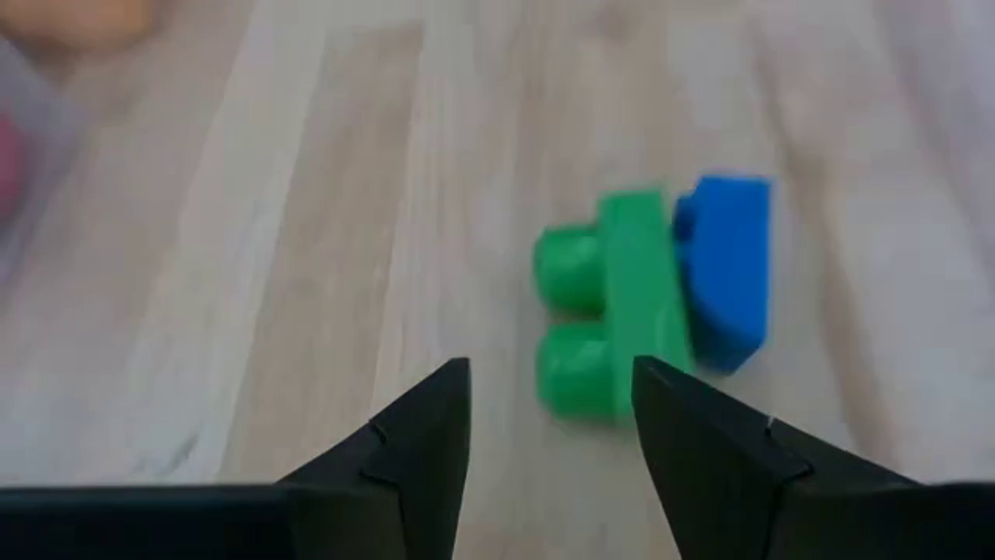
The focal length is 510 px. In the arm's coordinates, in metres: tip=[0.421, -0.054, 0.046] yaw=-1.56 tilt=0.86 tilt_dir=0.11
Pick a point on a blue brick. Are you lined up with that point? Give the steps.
Blue brick: pixel (728, 266)
Where the gripper would land, going straight down: (551, 413)
Error right in the picture ≈ 0.047 m
Error up in the picture ≈ 0.031 m
Picture right, in the arm's axes = (cos(yaw), sin(yaw)) = (cos(-1.56), sin(-1.56)) = (0.011, -1.000)
Picture up, in the arm's axes = (-sin(yaw), cos(yaw)) = (1.000, 0.011)
Move = error right * picture right + error up * picture up = 0.047 * (0.011, -1.000) + 0.031 * (1.000, 0.011) = (0.032, -0.047) m
Goal = tip + move = (0.421, -0.054) + (0.032, -0.047) = (0.453, -0.101) m
Length of the move = sqrt(0.032^2 + (-0.047)^2) = 0.057 m
Lined up (within 0.02 m)? 0.057 >= 0.02, so no
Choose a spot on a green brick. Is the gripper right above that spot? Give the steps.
Green brick: pixel (611, 304)
Where the gripper would land, going straight down: (551, 413)
Error right in the picture ≈ 0.016 m
Error up in the picture ≈ 0.024 m
Picture right, in the arm's axes = (cos(yaw), sin(yaw)) = (cos(-1.56), sin(-1.56)) = (0.011, -1.000)
Picture up, in the arm's axes = (-sin(yaw), cos(yaw)) = (1.000, 0.011)
Move = error right * picture right + error up * picture up = 0.016 * (0.011, -1.000) + 0.024 * (1.000, 0.011) = (0.024, -0.016) m
Goal = tip + move = (0.421, -0.054) + (0.024, -0.016) = (0.445, -0.070) m
Length of the move = sqrt(0.024^2 + (-0.016)^2) = 0.029 m
Lined up (within 0.02 m)? 0.029 >= 0.02, so no
